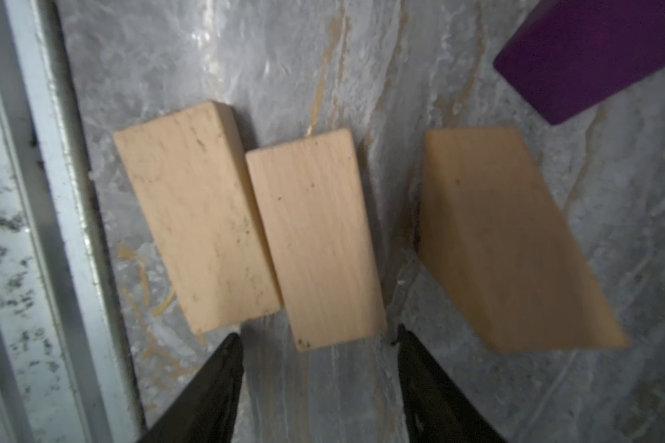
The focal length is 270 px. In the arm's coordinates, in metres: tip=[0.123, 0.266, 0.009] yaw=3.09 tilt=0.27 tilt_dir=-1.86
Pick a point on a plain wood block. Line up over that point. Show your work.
Plain wood block: pixel (303, 173)
Where the gripper would land: (323, 338)
Offset right in the picture ≈ -0.007 m
Offset up in the picture ≈ 0.059 m
Picture right, in the arm's axes = (cos(yaw), sin(yaw)) = (cos(3.09), sin(3.09)) = (-0.999, 0.052)
Picture up, in the arm's axes = (-sin(yaw), cos(yaw)) = (-0.052, -0.999)
Move = offset right × picture right + offset up × picture up = -0.007 × (-0.999, 0.052) + 0.059 × (-0.052, -0.999) = (0.004, -0.059) m
Goal = tip + move = (0.123, 0.266) + (0.004, -0.059) = (0.127, 0.207) m
Length of the move = √(0.004² + (-0.059)²) = 0.059 m
Lined up before moving (within 0.02 m)? 0.059 ≥ 0.02, so no
